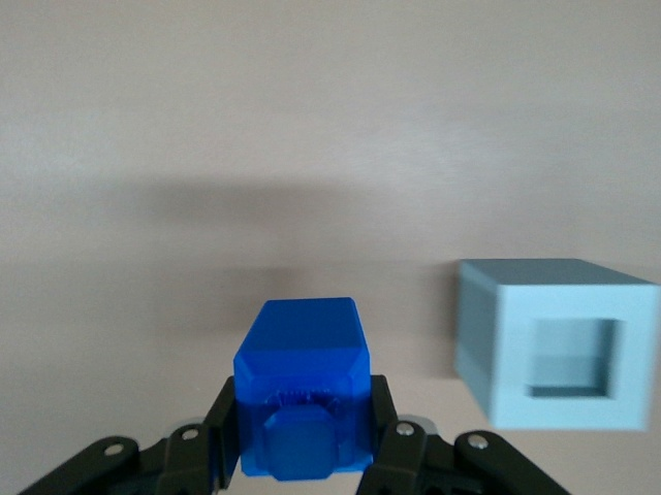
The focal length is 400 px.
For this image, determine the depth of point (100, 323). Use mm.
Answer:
The distance between the lens and point (100, 323) is 314 mm.
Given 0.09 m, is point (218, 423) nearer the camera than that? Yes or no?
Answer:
no
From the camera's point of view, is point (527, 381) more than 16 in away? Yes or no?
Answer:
no
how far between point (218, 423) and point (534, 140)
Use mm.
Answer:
The estimated distance from point (534, 140) to point (218, 423) is 283 mm.
